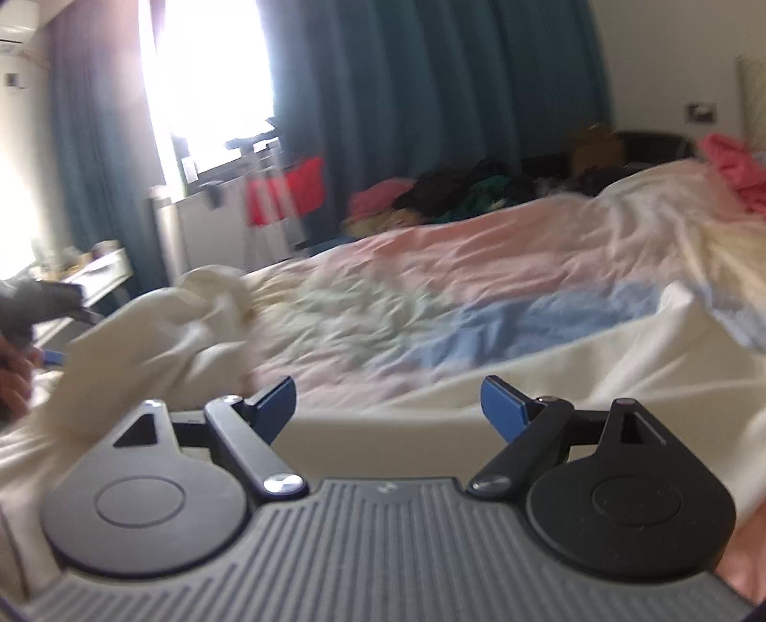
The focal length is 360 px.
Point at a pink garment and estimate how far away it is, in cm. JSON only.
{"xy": [376, 199], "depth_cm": 142.1}
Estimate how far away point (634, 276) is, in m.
0.413
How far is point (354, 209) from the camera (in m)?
1.460
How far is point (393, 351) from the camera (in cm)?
39.3
